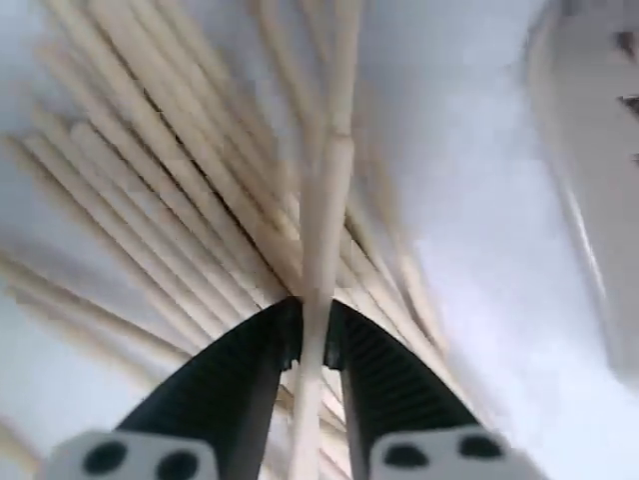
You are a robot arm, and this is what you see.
Question: Report the depth value at point (304, 377). Use centimetres. No need to be exact. Tell me briefly.
Answer: 13 centimeters or so.

Question: What distance separates point (535, 227) from point (474, 108)? Use centimetres. No need to be exact. Tell me briefly.
Answer: About 4 centimeters.

Question: In this picture, how far from the camera is point (540, 252)? Use centimetres. No need to be exact. Tell me briefly.
Answer: About 15 centimeters from the camera.

Question: Is point (254, 339) more remote from the camera than point (535, 227)? Return a boolean.
Answer: False

